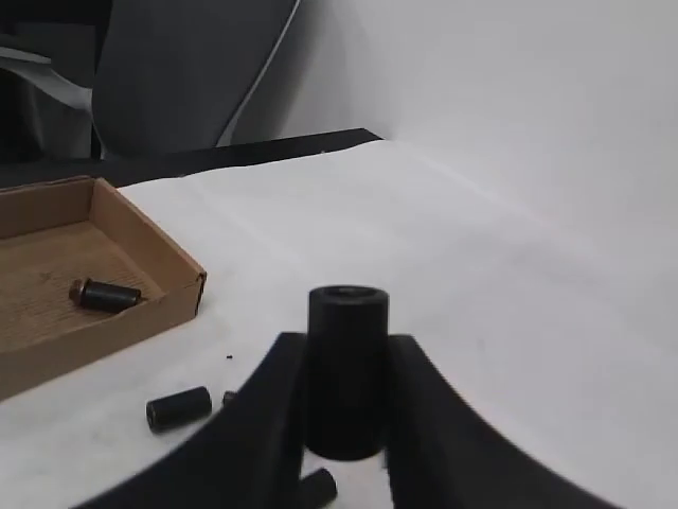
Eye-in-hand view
From the camera's viewpoint, the farther of the spot at pixel 453,103 and the spot at pixel 629,108 is the spot at pixel 453,103.
Relative to the camera, the black sleeve at 349,308 sits at a depth of 9.3 cm.
Depth-wise, of the spot at pixel 183,158 and the spot at pixel 204,134, the nearer is the spot at pixel 183,158.
From the lens, the spot at pixel 433,218 is about 63.0 cm away.
